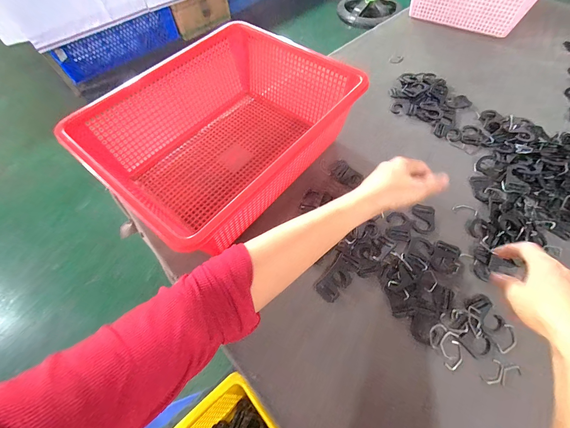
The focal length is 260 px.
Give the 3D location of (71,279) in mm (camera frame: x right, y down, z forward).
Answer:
(-899, 275, 1115)

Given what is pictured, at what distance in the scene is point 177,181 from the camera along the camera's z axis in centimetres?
49.7

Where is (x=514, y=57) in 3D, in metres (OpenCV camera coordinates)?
(0.559, -0.381, 0.645)

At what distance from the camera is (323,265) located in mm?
393

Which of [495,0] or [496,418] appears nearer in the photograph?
[496,418]

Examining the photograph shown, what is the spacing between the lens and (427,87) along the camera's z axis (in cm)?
58.7

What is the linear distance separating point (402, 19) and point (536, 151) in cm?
56.4

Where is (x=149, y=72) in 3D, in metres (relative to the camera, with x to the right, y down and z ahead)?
(-0.233, -0.243, 0.456)

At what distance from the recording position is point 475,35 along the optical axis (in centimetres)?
70.3

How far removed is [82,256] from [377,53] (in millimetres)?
1367

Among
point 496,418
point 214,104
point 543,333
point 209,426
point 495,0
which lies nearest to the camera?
point 543,333

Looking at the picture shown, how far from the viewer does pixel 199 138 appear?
548mm

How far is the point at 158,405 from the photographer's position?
0.21 meters

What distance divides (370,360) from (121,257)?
1.22 m

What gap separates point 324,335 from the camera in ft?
1.14

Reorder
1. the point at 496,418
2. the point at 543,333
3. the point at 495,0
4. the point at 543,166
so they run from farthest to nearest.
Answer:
the point at 495,0 > the point at 543,166 > the point at 496,418 > the point at 543,333

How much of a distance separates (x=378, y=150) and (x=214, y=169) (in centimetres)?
31.5

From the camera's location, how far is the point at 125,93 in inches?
17.36

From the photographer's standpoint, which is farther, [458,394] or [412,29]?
[412,29]

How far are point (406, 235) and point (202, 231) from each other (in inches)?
12.14

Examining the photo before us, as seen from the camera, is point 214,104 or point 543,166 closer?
point 543,166

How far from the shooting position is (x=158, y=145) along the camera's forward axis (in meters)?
0.53

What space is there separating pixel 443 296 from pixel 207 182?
16.63 inches
